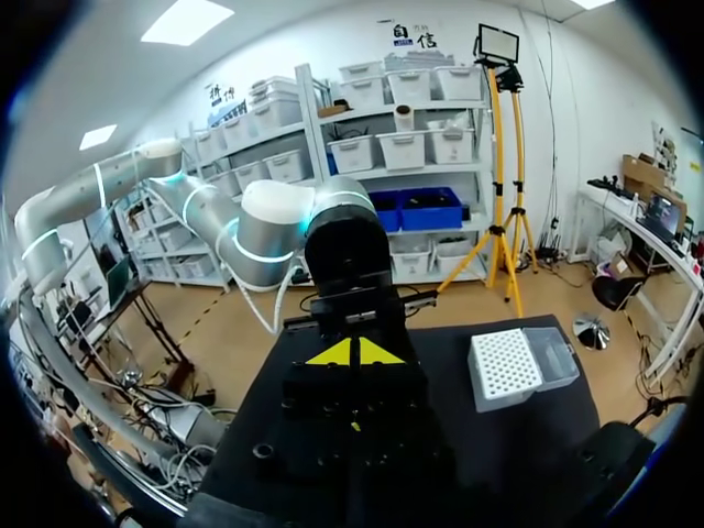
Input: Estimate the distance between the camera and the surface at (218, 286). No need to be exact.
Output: 2.4 metres
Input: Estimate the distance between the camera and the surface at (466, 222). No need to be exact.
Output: 1.5 metres
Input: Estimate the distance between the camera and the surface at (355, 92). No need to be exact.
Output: 1.3 metres
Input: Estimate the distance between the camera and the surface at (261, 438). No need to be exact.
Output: 0.3 metres
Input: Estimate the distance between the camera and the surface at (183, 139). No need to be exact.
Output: 1.6 metres
